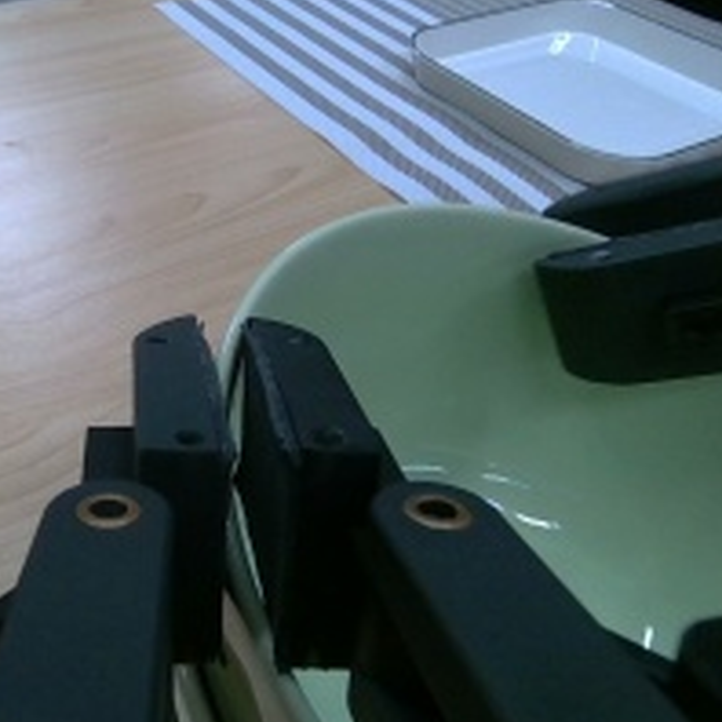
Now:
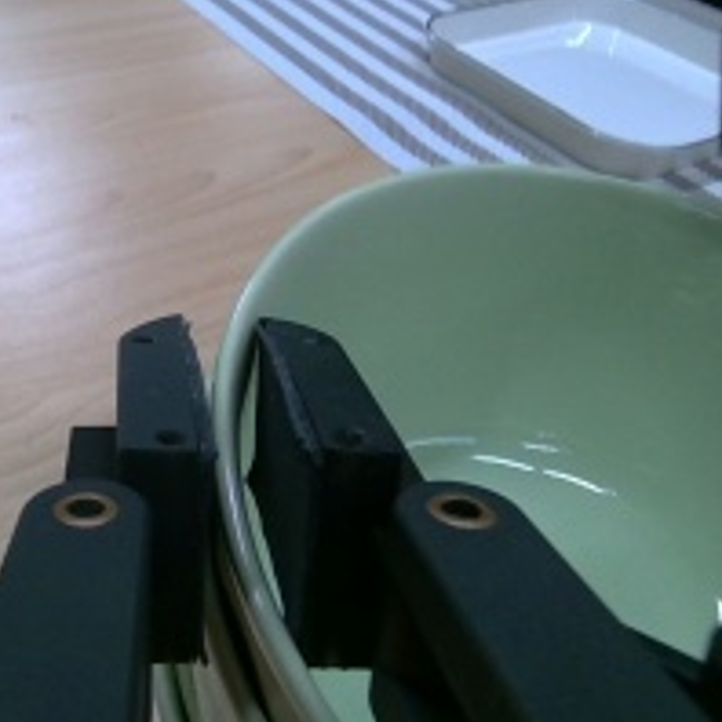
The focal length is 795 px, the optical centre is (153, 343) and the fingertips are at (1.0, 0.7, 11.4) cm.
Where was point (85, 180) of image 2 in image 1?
[80, 205]
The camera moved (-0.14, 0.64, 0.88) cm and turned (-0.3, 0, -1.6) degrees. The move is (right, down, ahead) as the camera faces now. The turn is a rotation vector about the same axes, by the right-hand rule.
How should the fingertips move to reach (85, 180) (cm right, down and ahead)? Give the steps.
Same point in image 1: (80, 205)
Lens distortion: small
Without the rotation = (80, 205) rotated by (0.3, 0, 1.6) degrees = (84, 199)
Parallax in y = 199 - 180 = 19 px
Pixels from centre = 199 - 343 = -144 px
Depth = (focal length · move down - pixels from centre · move ahead) / parallax = (795 · 0.64 - (-144) · 0.88) / 19 = (508.8 - (-126.72)) / 19 = 635.52 / 19 = 33.4 cm
Right of the camera = (x - centre x) · depth / focal length = (85 - 153) · 33.4 / 795 = -2.9 cm
Down from the camera = (y - centre y) · depth / focal length = (180 - 343) · 33.4 / 795 = -6.8 cm
Offset = (right, down, depth) - fingertips = (-2.9, -6.8, 33.4) - (1.0, 0.7, 11.4) = (-3.9, -7.5, 22.0) cm
Between the fingers? no
